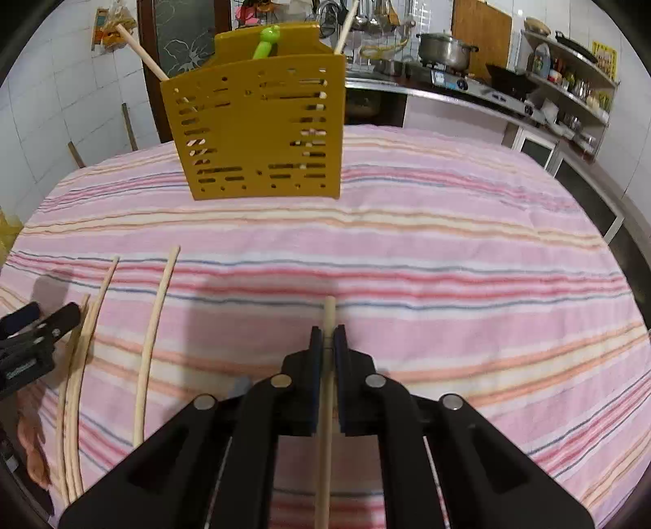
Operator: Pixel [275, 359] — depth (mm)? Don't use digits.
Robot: one hundred twenty-eight millimetres
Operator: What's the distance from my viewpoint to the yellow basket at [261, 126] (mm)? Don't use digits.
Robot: one hundred seventy-three millimetres
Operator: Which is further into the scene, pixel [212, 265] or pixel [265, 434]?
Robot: pixel [212, 265]
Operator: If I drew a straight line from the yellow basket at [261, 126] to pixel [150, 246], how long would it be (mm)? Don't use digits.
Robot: one hundred forty millimetres
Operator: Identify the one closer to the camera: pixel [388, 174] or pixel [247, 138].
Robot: pixel [247, 138]
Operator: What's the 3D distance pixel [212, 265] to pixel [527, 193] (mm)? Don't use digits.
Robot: three hundred seventy-five millimetres
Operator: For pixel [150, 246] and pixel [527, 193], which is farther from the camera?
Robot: pixel [527, 193]
